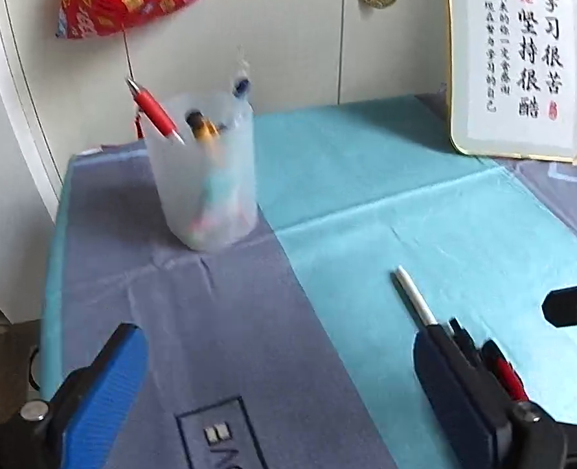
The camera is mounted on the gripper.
Operator: If I'm looking through this camera, how far away is the surface at (456, 327) (cm)?
Robot: around 23.3 centimetres
Operator: Which has the lower depth value, the surface at (151, 274) or the surface at (146, 396)?
Robot: the surface at (146, 396)
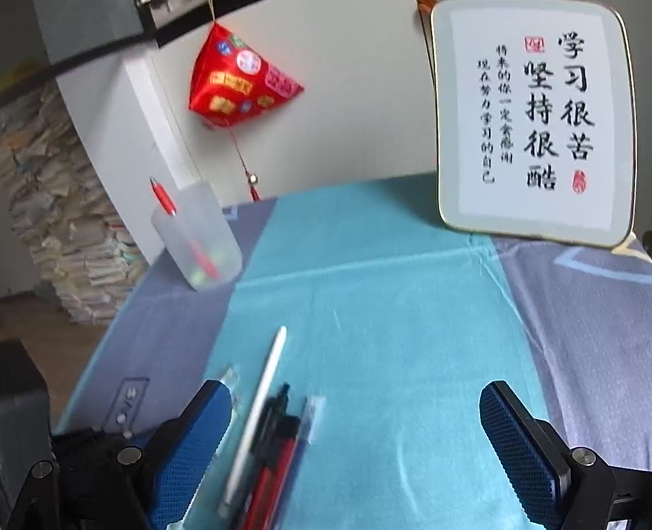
Operator: If I'm looking through this camera, how far away is the surface at (554, 123) (cm)?
Robot: around 23.9 centimetres
Operator: Which has the lower depth value, the surface at (605, 257) or the surface at (568, 482)?
Robot: the surface at (568, 482)
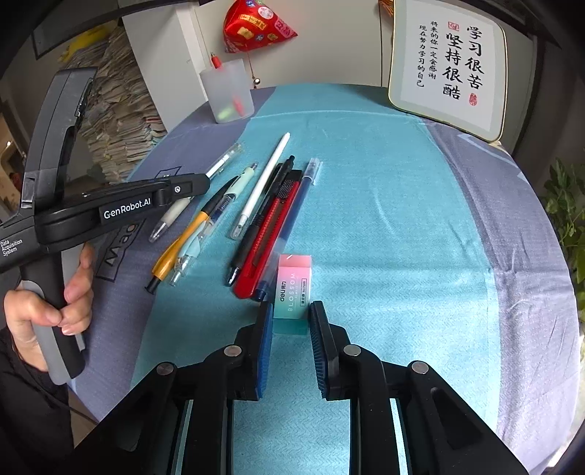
Operator: If I'm looking through this camera, how far away is the surface at (121, 334) (cm)?
Robot: around 13.2 centimetres
Operator: Which has the lower depth value, the surface at (298, 262) or the surface at (139, 170)?
Robot: the surface at (298, 262)
